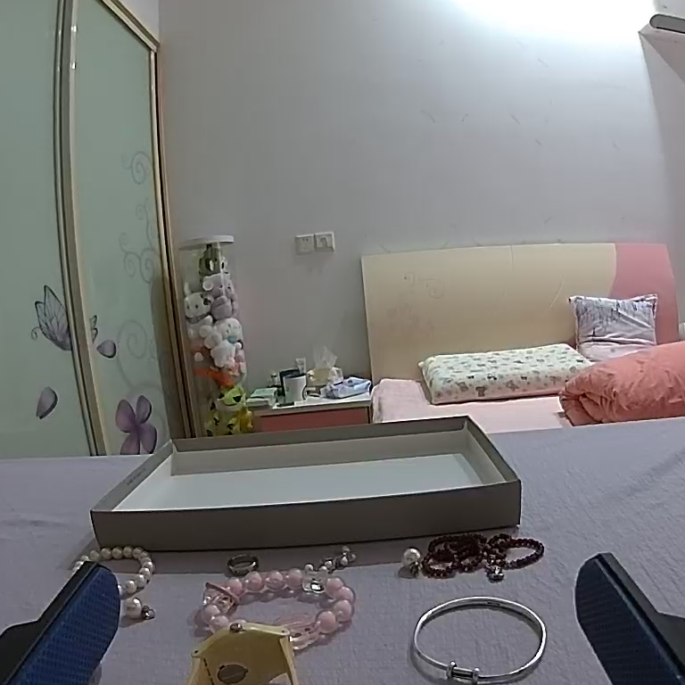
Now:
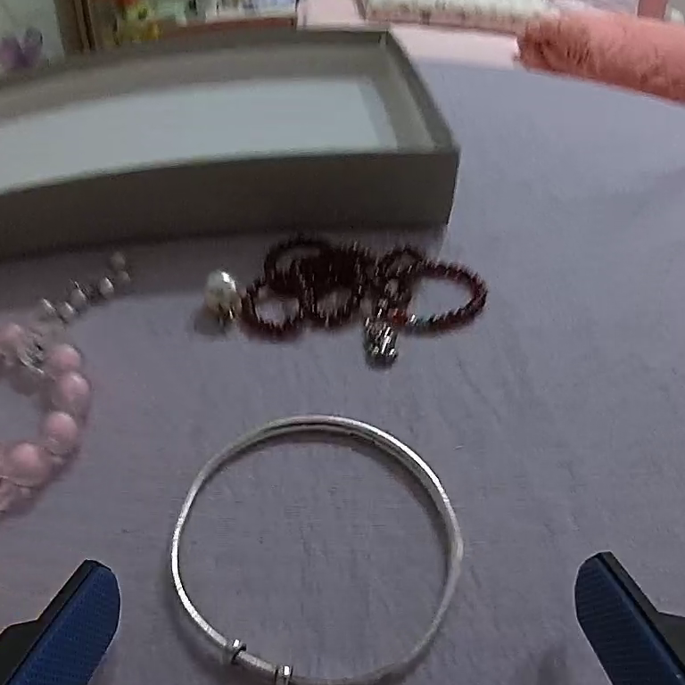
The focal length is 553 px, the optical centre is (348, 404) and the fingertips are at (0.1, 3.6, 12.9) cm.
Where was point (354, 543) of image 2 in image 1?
[498, 638]
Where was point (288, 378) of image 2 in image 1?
[452, 589]
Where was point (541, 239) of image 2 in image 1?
[572, 521]
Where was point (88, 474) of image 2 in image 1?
[357, 629]
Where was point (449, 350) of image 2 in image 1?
[528, 572]
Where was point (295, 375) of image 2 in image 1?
[456, 588]
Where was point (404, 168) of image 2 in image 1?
[494, 493]
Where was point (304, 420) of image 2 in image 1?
[466, 599]
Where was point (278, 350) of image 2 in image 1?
[444, 580]
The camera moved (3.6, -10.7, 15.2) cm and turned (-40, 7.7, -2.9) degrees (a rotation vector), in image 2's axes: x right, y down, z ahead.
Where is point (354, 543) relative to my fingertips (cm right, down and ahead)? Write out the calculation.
Match in image 1: (498, 638)
Lens distortion: too large to triangulate
Depth ~ 12.9 cm
Right of the camera = (x - centre x) * depth / focal length = (354 - 348) * 12.9 / 553 = 0.1 cm
Down from the camera = (y - centre y) * depth / focal length = (543 - 404) * 12.9 / 553 = 3.2 cm
From the fingertips = (right, down, depth) - fingertips = (0.1, 3.2, 12.9) - (0.1, 3.6, 12.9) = (0.0, -0.4, 0.0) cm
If I closed now, would that point be between the fingertips? yes
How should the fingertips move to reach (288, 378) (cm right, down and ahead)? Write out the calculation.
Match in image 1: (452, 589)
Lens distortion: too large to triangulate
Depth ~ 16.0 cm
Right of the camera = (x - centre x) * depth / focal length = (288 - 348) * 16.0 / 553 = -1.7 cm
Down from the camera = (y - centre y) * depth / focal length = (378 - 404) * 16.0 / 553 = -0.8 cm
From the fingertips = (right, down, depth) - fingertips = (-1.7, -0.8, 16.0) - (0.1, 3.6, 12.9) = (-1.8, -4.4, 3.1) cm
If I closed now, would that point be between the fingertips? no
